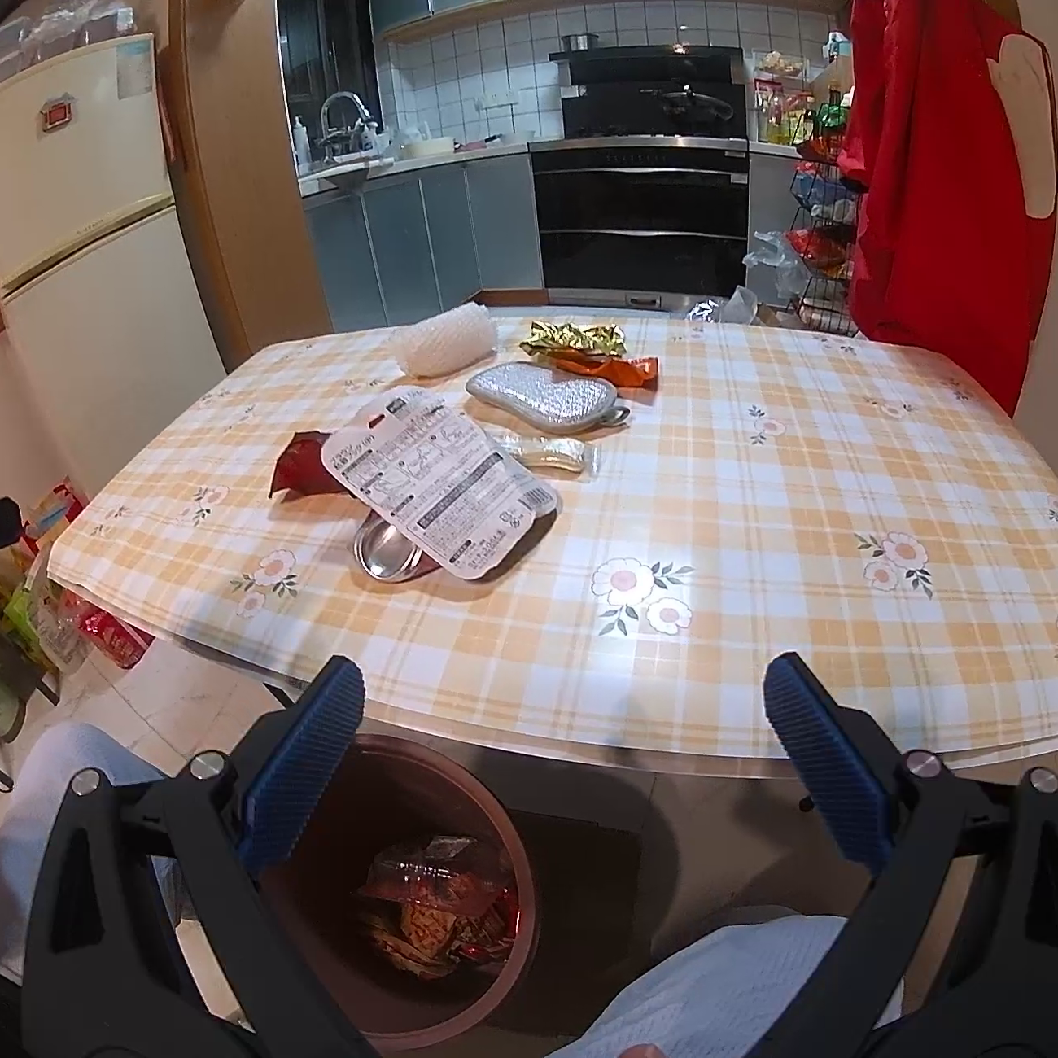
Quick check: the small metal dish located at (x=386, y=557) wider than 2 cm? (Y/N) Y
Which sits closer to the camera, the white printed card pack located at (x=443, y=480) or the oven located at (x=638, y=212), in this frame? white printed card pack
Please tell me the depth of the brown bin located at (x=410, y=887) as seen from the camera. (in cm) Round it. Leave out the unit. 36
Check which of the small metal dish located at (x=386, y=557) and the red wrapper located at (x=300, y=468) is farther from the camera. red wrapper
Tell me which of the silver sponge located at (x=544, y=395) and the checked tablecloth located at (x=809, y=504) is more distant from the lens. silver sponge
